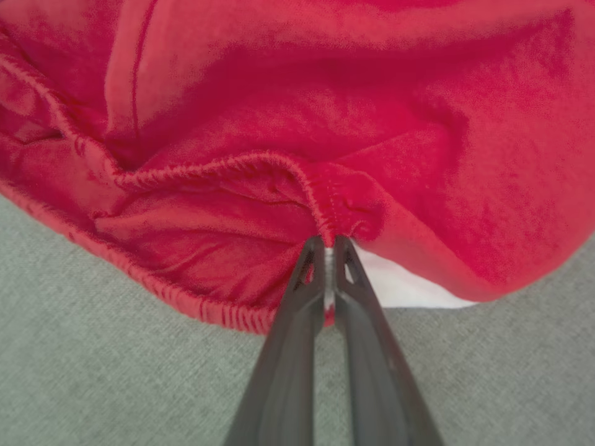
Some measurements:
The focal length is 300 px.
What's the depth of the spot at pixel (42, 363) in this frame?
12.4 centimeters
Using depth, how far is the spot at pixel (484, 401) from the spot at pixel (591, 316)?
5.6 centimeters
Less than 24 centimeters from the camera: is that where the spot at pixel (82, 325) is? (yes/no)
yes
